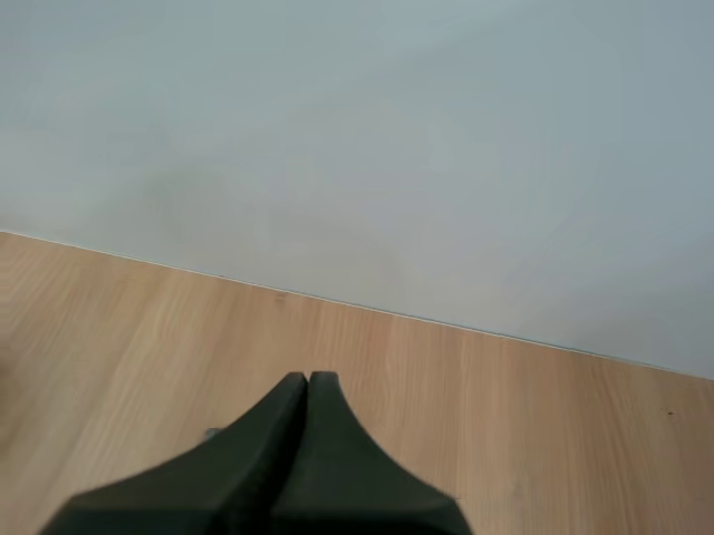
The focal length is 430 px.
<question>does the spot at (511, 272) sit closer to the lens than the wall seen at (392, 134) does</question>
<answer>no</answer>
<question>If I'm looking through this camera, how far away is the spot at (403, 142)?</question>
<answer>30.9 cm</answer>
<question>Taking the spot at (70, 140) as the reference, how far behind it is the spot at (54, 317) in depth?</question>
<answer>9.5 cm</answer>
<question>Is the gap between the camera and the spot at (511, 51) smaller than 10 cm?</question>
<answer>no</answer>
<question>From where this photo was taken, how far away is the spot at (478, 83)?</question>
<answer>26.5 cm</answer>
<question>Range to the spot at (380, 192)?</question>
<answer>35.2 cm</answer>
